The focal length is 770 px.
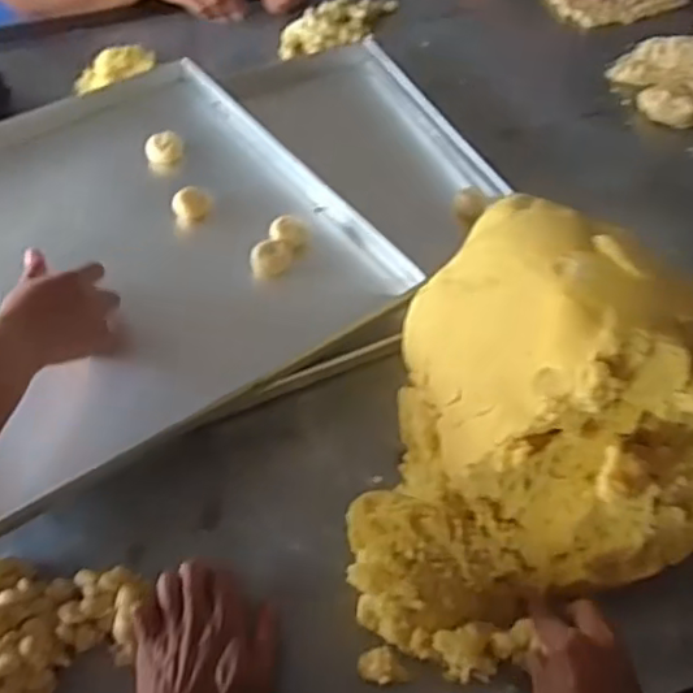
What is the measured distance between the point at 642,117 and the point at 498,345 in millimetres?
591

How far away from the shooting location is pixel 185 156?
36.29 inches

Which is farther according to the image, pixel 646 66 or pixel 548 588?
pixel 646 66

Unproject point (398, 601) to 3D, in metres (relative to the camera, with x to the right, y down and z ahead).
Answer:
(0.039, 0.191, 0.573)

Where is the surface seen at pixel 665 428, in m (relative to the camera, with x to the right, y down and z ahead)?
(0.239, 0.062, 0.574)

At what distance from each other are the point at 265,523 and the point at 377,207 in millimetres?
514

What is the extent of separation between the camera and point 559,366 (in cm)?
52.5

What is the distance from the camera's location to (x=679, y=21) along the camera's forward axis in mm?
1157

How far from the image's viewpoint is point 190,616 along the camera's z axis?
0.578 meters

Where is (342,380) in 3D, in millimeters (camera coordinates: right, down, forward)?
(-4, 32, 734)

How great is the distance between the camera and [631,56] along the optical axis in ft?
3.533

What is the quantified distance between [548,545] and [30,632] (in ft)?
1.311

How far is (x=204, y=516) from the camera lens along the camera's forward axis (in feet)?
2.184

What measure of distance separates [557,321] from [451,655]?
255 mm

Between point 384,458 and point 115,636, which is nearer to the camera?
point 115,636

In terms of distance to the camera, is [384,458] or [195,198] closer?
[384,458]

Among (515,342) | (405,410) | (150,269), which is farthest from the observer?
(150,269)

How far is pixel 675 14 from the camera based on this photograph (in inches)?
45.55

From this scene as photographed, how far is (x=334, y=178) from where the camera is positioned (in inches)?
40.96

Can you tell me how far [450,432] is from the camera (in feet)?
1.953

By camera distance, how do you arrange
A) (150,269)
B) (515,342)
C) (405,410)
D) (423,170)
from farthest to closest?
(423,170)
(150,269)
(405,410)
(515,342)

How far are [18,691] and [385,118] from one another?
30.62 inches

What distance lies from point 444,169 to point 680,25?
487 mm
